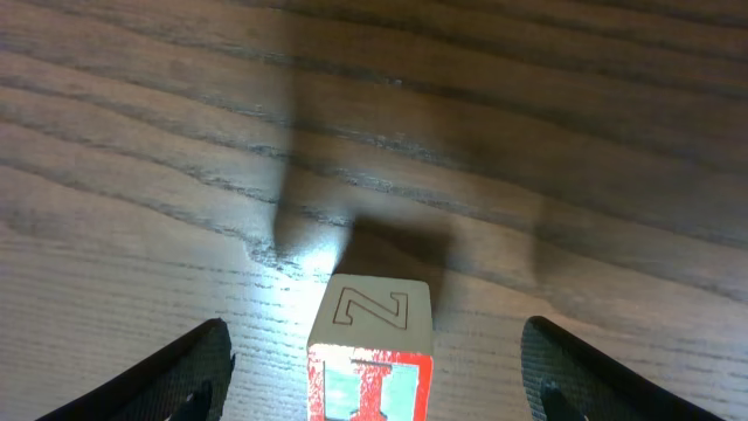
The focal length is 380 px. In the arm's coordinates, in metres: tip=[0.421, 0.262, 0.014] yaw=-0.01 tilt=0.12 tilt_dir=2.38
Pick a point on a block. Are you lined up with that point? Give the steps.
Block: at (369, 346)
Spot straight below the gripper: (369, 348)
Error right in the picture ≈ 0.001 m
Error up in the picture ≈ 0.005 m
Picture right, in the arm's axes = (cos(yaw), sin(yaw)) = (cos(-0.01), sin(-0.01)) = (1.000, -0.010)
Picture up, in the arm's axes = (-sin(yaw), cos(yaw)) = (0.010, 1.000)
Move = error right × picture right + error up × picture up = 0.001 × (1.000, -0.010) + 0.005 × (0.010, 1.000) = (0.001, 0.005) m
New position = tip + move = (0.421, 0.262) + (0.001, 0.005) = (0.422, 0.267) m
Length of the move = √(0.001² + 0.005²) = 0.005 m
Lined up (within 0.02 m)? 0.005 < 0.02, so yes
